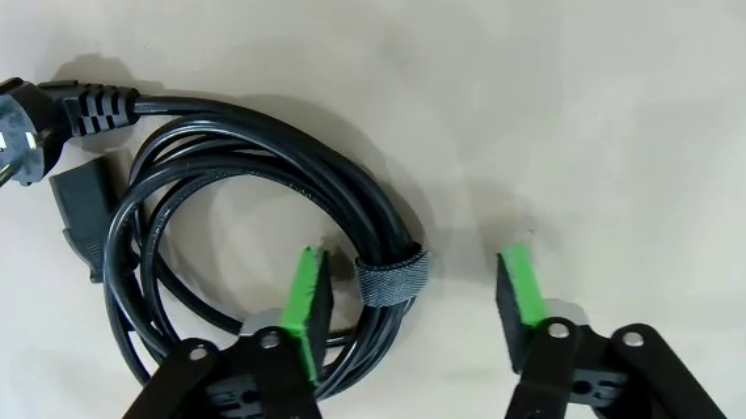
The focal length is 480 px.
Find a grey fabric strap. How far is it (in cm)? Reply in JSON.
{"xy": [390, 279], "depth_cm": 13.7}
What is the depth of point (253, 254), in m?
0.157
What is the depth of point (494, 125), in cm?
14.3
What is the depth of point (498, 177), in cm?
14.8
